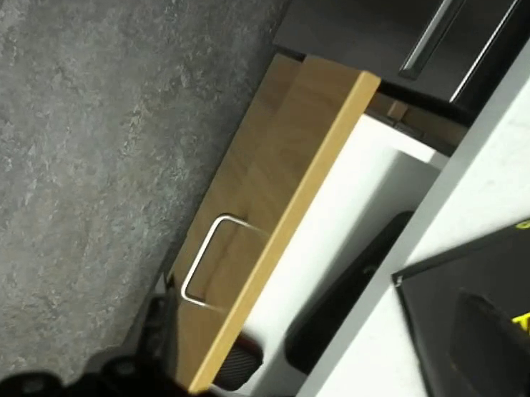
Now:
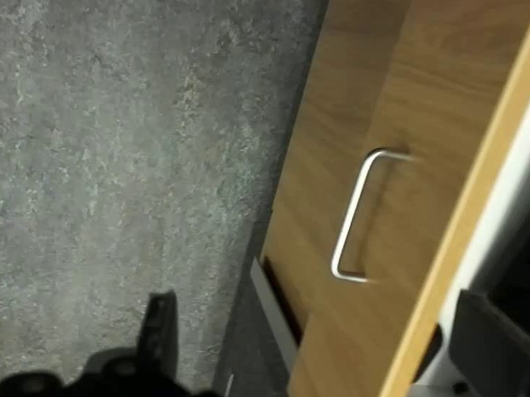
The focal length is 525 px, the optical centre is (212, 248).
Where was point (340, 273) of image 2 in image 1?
[186, 296]
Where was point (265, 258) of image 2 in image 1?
[171, 275]
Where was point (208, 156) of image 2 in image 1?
[142, 176]
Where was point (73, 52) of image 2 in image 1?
[39, 60]
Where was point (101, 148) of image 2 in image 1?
[47, 148]
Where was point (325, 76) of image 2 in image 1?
[247, 135]
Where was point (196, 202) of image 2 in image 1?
[123, 214]
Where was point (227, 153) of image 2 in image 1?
[159, 178]
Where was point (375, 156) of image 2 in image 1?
[222, 218]
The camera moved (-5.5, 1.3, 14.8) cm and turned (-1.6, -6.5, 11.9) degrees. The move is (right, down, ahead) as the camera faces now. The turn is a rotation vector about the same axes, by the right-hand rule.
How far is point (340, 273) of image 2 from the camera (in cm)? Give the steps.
In image 1: (186, 296)
Lens distortion: small
Without the rotation = (186, 296) rotated by (1.6, 6.5, -11.9) degrees = (254, 280)
Parallax in x = 254 − 340 = -86 px
Pixels from centre = 254 − 212 = 42 px
Depth = (focal length × move right − pixels from centre × move ahead) ÷ parallax = (525 × (-5.5) − 42 × 14.8) ÷ (-86) = (-2887.5 − 621.6) ÷ (-86) = -3509.1 ÷ (-86) = 40.8 cm
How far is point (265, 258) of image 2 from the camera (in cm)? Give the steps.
In image 1: (171, 275)
Lens distortion: small
Without the rotation = (171, 275) rotated by (1.6, 6.5, -11.9) degrees = (235, 262)
Parallax in x = 235 − 265 = -30 px
Pixels from centre = 235 − 212 = 23 px
Depth = (focal length × move right − pixels from centre × move ahead) ÷ parallax = (525 × (-5.5) − 23 × 14.8) ÷ (-30) = (-2887.5 − 340.4) ÷ (-30) = -3227.9 ÷ (-30) = 107.6 cm
